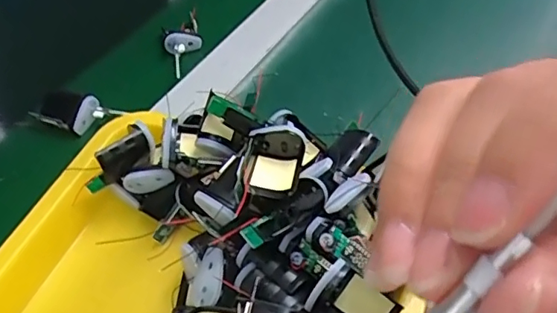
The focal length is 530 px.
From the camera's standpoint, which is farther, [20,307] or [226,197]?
[20,307]

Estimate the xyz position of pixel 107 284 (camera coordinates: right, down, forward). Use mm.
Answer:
(-116, 86, 362)

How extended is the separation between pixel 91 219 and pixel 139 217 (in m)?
0.033

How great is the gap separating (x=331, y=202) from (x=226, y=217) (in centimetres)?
6.3

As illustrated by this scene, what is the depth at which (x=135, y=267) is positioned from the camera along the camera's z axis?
14.42 inches

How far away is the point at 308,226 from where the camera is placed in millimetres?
301

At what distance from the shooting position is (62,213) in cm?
37.3

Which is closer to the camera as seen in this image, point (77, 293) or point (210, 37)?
point (77, 293)

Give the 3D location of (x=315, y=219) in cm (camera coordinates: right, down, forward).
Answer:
(2.1, 3.5, 30.1)

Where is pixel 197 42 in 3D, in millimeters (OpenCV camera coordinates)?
(-79, -112, 524)

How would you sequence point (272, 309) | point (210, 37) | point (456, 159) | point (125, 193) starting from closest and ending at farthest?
point (456, 159) → point (272, 309) → point (125, 193) → point (210, 37)

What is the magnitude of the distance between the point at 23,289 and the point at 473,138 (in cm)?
33.8

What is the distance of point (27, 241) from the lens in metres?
0.366

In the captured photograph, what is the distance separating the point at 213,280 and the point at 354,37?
1.047ft

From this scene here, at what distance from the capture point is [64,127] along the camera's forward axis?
1.507 feet

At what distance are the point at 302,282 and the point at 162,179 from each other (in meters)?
0.133

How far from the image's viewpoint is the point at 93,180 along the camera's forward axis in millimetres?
376

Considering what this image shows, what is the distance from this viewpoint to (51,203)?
37.5 cm

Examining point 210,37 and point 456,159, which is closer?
point 456,159

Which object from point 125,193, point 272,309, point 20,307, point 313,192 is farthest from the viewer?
point 125,193

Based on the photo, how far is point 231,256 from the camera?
32.1 cm

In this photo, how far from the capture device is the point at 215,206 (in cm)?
32.0

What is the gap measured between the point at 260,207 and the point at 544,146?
236 millimetres
